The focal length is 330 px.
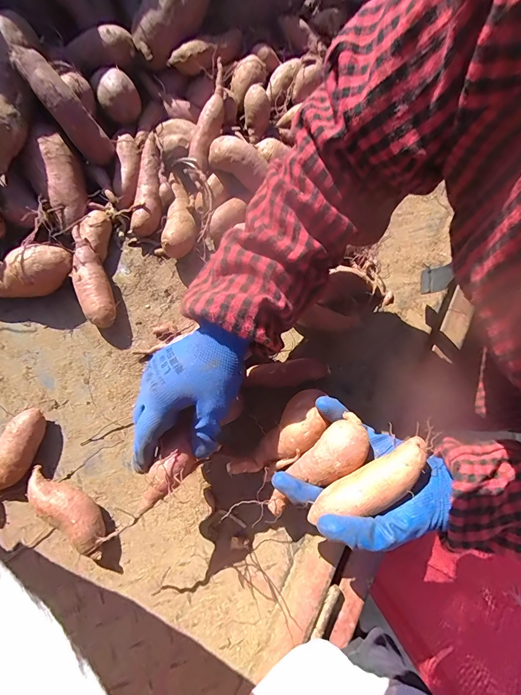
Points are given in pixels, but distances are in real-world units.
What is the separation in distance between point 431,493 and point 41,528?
1.371 ft

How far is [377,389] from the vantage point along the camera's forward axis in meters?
0.440

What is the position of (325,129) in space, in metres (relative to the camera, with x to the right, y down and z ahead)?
(0.050, -0.168, 0.269)

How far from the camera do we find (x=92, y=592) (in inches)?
14.22

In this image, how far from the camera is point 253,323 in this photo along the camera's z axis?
0.273m

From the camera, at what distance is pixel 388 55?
221 millimetres

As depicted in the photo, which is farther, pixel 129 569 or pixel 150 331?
pixel 150 331

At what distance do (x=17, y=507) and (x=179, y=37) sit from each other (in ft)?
2.134

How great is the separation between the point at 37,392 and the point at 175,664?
13.80 inches

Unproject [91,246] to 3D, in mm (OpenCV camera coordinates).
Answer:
(-226, -134, 451)

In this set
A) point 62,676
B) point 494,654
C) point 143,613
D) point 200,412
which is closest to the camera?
point 62,676

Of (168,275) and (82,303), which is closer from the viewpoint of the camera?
(82,303)

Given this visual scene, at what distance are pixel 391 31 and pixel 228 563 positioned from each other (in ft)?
1.586

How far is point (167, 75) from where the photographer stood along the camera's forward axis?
49.9cm

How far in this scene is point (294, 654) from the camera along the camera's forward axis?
32.6 cm

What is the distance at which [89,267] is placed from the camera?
1.402 feet

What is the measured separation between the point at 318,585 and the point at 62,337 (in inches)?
17.38

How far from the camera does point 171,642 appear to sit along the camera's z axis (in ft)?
1.140

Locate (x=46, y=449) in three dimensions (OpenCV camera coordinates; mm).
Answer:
(-260, 125, 395)

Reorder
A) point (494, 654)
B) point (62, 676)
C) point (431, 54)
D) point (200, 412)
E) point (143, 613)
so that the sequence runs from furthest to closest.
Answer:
point (494, 654)
point (143, 613)
point (200, 412)
point (431, 54)
point (62, 676)

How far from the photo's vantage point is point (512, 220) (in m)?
0.198

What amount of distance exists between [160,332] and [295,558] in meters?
0.320

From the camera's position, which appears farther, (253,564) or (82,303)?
(82,303)
